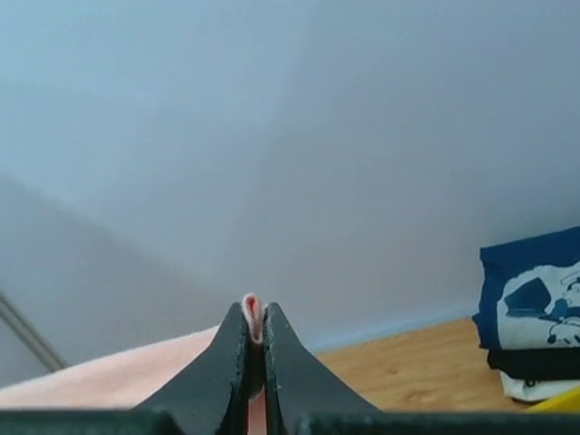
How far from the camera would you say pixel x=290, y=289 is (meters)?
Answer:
about 0.985 m
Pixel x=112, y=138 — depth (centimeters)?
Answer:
about 87.3 cm
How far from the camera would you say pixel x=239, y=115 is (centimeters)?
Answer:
about 82.4 cm
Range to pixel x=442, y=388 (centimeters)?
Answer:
about 81.4 cm
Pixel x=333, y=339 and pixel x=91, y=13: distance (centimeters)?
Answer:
about 69.0 cm
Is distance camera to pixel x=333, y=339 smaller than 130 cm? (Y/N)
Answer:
Y
